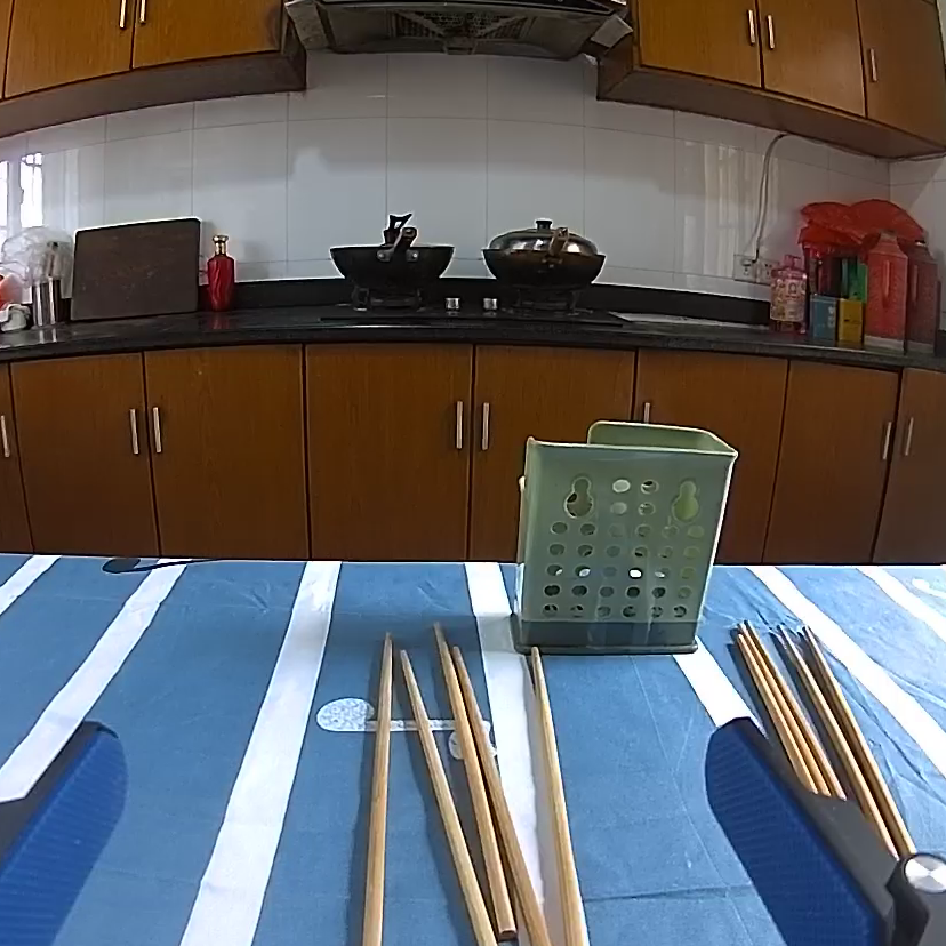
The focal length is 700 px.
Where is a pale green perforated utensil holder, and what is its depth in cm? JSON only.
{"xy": [622, 519], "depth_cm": 41.0}
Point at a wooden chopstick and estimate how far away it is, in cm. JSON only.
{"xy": [545, 720], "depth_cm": 36.7}
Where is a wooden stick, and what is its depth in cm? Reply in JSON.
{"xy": [437, 777], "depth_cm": 32.1}
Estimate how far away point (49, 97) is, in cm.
144.8
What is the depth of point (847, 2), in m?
1.294
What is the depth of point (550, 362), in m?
1.489
